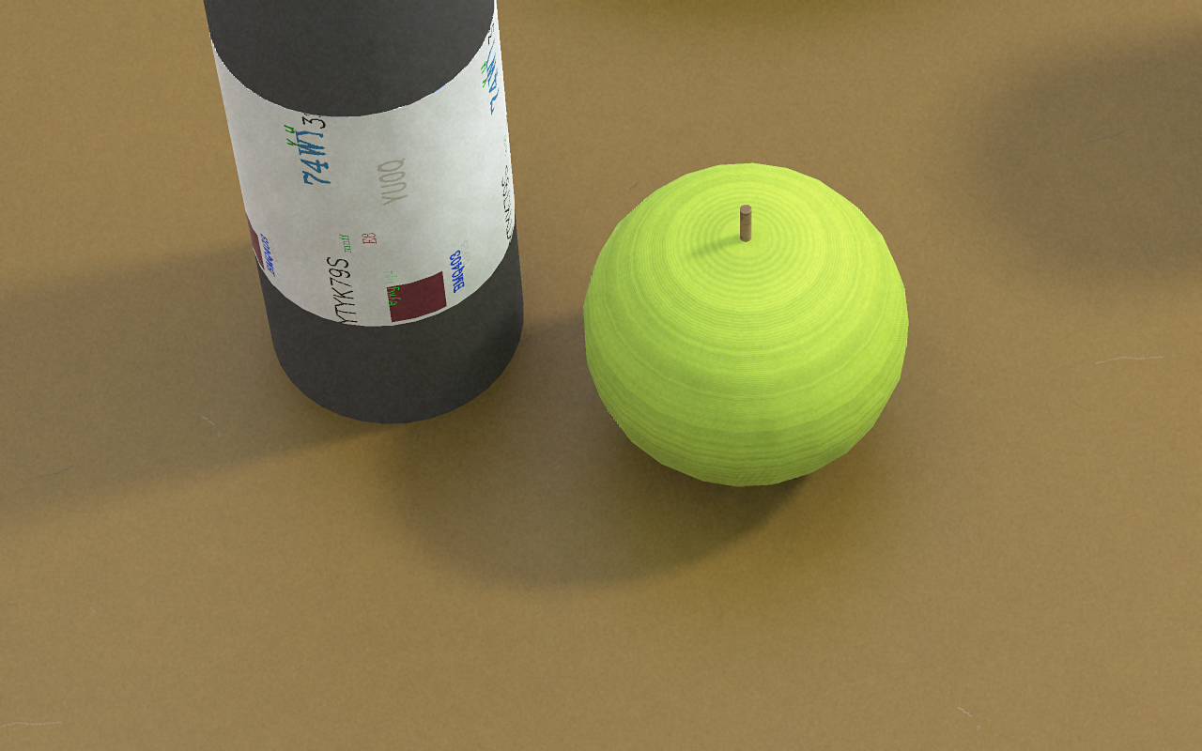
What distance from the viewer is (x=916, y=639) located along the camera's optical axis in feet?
2.450

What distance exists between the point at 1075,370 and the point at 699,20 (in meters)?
0.137

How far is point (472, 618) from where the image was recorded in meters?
0.754

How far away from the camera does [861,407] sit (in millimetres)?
735

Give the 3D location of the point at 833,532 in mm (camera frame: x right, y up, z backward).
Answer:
(52, -35, -763)

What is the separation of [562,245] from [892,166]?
0.083 m

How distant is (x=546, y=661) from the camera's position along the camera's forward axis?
747 millimetres

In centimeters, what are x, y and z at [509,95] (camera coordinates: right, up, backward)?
(-2.3, 6.9, -83.6)

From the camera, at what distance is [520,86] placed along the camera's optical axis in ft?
2.746

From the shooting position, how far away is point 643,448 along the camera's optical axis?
0.750 m

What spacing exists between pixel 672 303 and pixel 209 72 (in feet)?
0.572

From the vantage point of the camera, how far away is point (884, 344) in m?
0.734

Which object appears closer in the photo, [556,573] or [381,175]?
[381,175]

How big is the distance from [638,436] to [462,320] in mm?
49

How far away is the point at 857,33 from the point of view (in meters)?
0.843

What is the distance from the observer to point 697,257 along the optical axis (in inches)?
28.57

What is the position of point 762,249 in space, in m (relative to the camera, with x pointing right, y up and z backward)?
(0.035, 0.027, -0.725)

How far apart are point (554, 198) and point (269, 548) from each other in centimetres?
11.6

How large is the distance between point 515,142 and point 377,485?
0.103 meters
